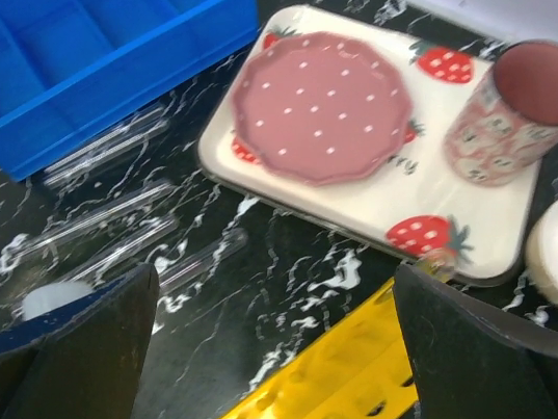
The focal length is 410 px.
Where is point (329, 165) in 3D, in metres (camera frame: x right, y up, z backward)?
(0.054, 0.046, -0.433)

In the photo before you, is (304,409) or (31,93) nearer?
(304,409)

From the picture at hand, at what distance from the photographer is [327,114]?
457 millimetres

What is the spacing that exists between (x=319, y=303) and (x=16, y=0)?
1.621ft

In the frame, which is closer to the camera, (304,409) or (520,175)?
(304,409)

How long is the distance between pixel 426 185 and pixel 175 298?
11.21 inches

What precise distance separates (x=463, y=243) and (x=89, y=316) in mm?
386

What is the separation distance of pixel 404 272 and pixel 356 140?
324mm

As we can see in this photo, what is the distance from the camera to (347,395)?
28.0 centimetres

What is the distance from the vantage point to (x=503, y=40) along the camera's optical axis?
0.51 metres

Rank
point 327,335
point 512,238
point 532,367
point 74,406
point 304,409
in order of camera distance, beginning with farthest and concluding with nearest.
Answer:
point 512,238 > point 327,335 > point 304,409 > point 74,406 > point 532,367

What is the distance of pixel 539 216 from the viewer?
0.41 meters

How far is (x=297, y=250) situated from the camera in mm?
414

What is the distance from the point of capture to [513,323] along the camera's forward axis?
0.09 metres

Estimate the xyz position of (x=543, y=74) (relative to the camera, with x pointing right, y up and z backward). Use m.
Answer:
(0.234, 0.119, -0.359)

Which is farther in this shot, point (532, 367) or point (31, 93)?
point (31, 93)

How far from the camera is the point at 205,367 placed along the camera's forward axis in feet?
1.23

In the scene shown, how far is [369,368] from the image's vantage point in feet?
0.94

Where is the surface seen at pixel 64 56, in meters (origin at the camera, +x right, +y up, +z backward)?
(-0.268, 0.191, -0.511)

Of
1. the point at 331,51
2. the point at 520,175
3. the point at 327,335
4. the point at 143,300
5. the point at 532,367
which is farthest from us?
the point at 331,51

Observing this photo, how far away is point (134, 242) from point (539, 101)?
1.365 ft

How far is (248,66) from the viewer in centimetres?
46.9

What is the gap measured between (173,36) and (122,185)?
0.548 feet
